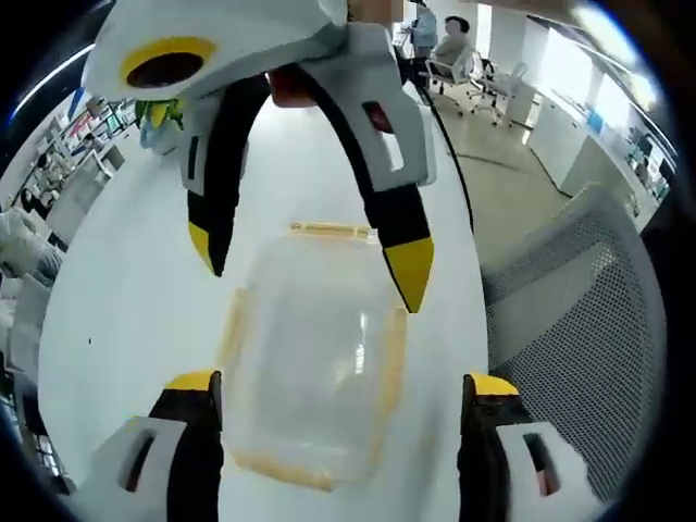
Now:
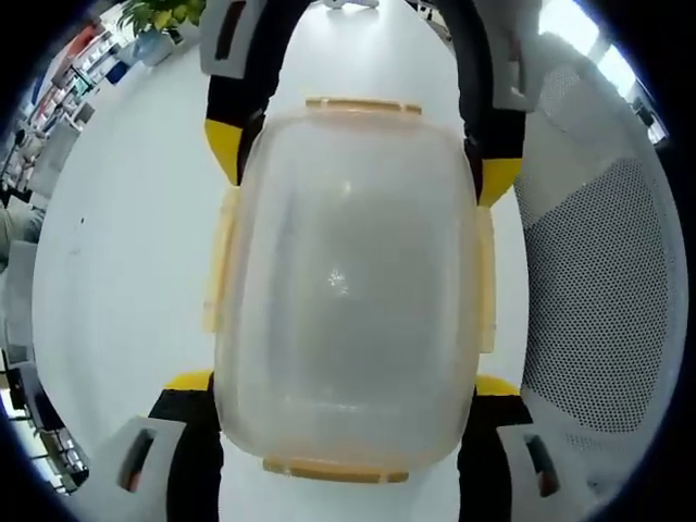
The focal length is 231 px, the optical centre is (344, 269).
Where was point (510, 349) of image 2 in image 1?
out of view
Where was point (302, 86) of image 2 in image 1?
[276, 300]
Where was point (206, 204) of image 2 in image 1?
hidden
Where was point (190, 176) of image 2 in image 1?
hidden
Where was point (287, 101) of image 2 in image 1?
[259, 325]
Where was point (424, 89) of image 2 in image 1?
hidden
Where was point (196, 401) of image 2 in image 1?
on the gripper
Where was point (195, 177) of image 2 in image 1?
hidden
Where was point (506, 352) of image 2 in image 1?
out of view
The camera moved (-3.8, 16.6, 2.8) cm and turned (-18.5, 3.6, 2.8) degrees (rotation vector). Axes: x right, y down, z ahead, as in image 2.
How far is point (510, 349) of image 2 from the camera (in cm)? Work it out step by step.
In image 1: out of view, so can't triangulate
Depth ≈ 14.3 cm
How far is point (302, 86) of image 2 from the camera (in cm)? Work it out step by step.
In image 1: (276, 300)
Lens distortion: too large to triangulate
Depth ≈ 19.3 cm
